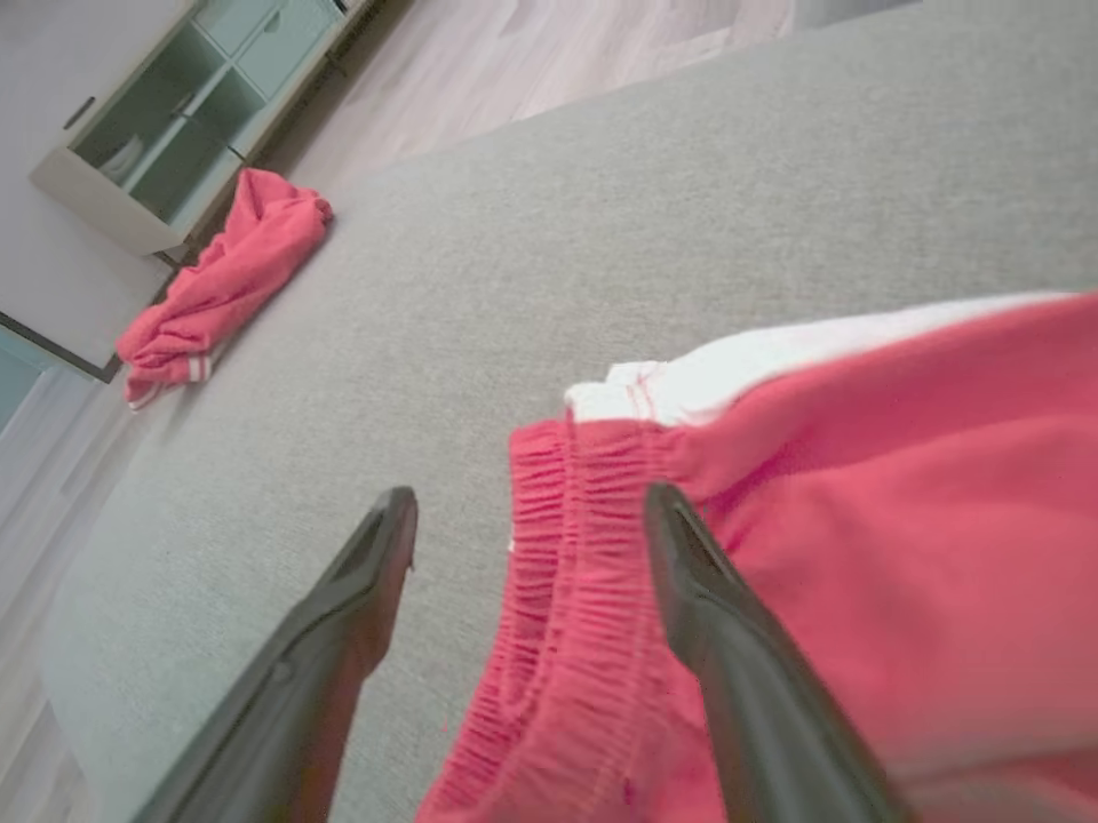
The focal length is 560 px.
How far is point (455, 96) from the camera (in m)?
1.435
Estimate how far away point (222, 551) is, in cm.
29.1
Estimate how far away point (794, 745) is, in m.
0.060
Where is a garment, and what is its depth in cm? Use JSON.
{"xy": [970, 493], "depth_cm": 8.3}
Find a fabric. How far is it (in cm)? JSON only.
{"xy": [253, 255], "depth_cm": 40.6}
